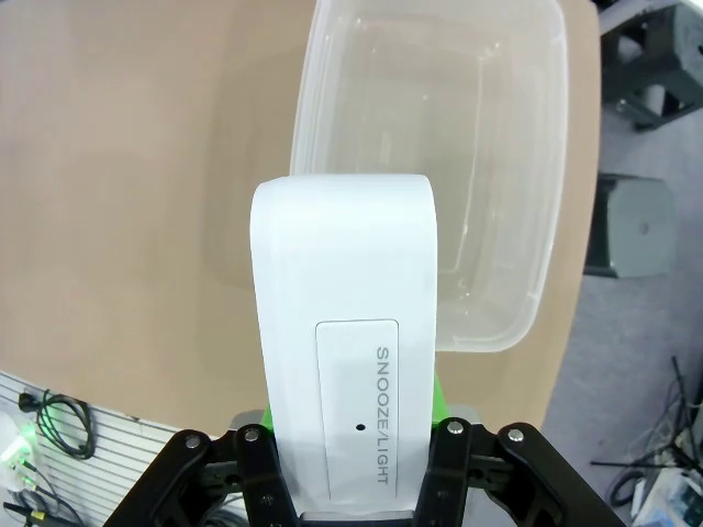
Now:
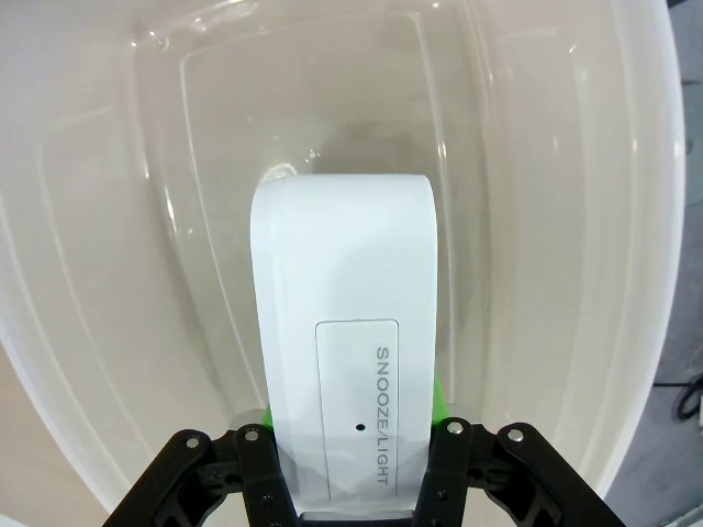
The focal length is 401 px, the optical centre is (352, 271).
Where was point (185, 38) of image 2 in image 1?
[380, 33]
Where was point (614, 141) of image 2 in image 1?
[549, 102]
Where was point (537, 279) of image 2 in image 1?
[516, 179]
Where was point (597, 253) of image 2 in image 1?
[541, 143]
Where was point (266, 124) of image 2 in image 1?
[408, 81]
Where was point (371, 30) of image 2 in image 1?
[462, 59]
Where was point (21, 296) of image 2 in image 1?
[318, 76]
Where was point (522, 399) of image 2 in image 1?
[503, 252]
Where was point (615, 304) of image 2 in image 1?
[547, 156]
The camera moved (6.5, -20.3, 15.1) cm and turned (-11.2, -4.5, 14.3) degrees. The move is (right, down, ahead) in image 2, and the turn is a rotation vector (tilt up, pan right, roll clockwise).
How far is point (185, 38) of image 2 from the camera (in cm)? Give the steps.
In image 1: (380, 33)
Lens distortion: too large to triangulate
Estimated depth: about 15.7 cm
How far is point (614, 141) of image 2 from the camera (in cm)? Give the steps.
In image 1: (549, 102)
Lens distortion: too large to triangulate
Estimated depth: about 10.0 cm
